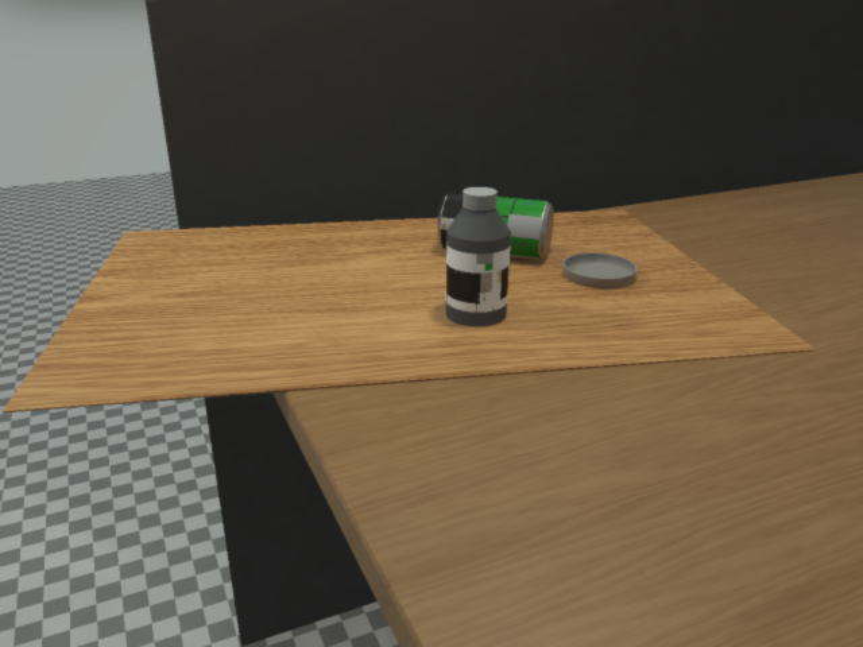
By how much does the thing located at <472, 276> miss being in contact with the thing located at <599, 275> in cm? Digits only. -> 10
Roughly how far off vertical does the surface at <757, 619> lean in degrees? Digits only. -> 90
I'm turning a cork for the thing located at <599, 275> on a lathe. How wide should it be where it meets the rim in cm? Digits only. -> 7
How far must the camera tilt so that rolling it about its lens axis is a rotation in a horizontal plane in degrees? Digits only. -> 65
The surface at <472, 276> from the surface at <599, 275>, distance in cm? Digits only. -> 19
